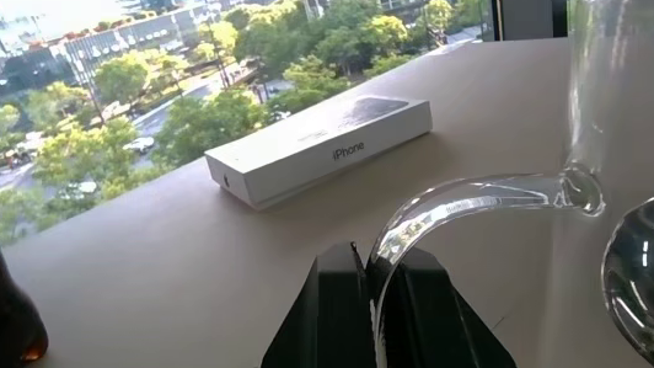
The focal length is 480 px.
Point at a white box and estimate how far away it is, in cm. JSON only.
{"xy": [263, 168], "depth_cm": 34.5}
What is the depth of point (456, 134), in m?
0.402
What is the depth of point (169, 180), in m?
0.472
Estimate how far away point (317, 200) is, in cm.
34.9
